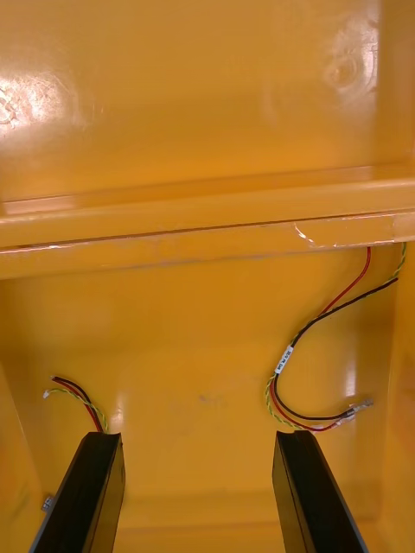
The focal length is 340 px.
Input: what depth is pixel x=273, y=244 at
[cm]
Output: It's 16.6 centimetres away.
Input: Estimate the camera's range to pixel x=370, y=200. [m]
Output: That's 0.159 metres.
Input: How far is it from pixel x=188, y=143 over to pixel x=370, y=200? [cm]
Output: About 11.3 centimetres, straight-line.
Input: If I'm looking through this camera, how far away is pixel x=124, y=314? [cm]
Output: That's 25.0 centimetres.
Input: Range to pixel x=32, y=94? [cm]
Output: Pixel x=32, y=94 sits about 20.5 centimetres away.
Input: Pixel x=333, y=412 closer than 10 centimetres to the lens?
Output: Nope.
